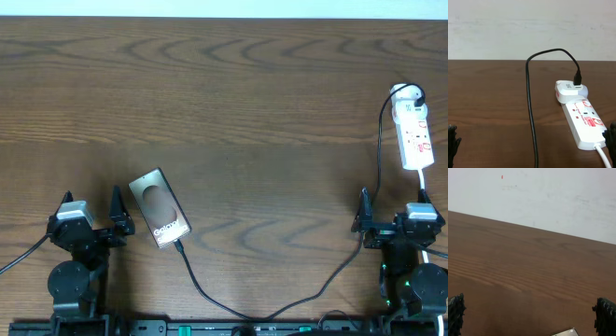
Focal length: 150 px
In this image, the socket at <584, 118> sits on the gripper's right.
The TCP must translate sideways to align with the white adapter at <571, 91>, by 10 cm to the right.
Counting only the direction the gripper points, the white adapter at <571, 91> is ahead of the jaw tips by 23 cm.
